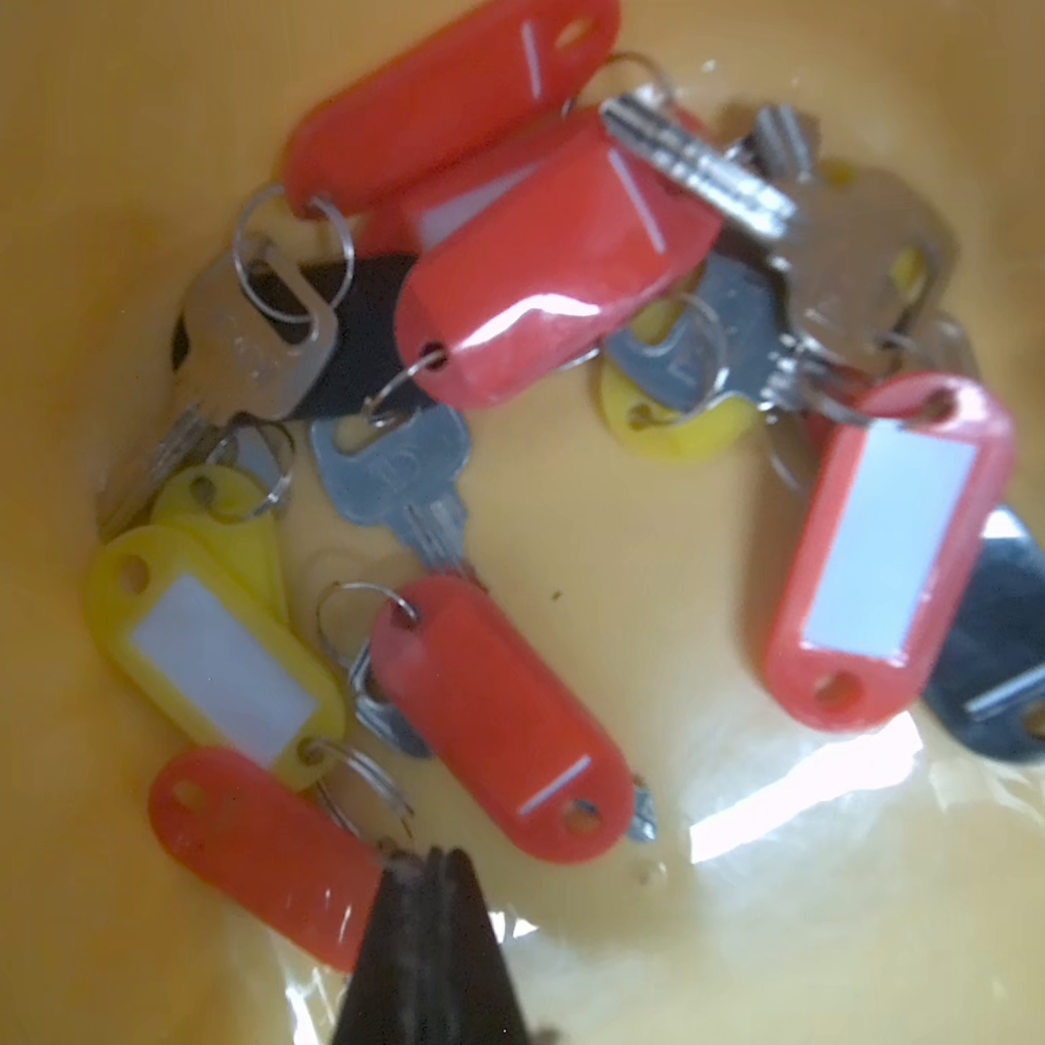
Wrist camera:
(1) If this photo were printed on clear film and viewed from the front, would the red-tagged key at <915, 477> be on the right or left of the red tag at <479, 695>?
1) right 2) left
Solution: 1
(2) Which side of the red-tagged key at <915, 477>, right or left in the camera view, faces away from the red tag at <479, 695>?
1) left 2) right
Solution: 2
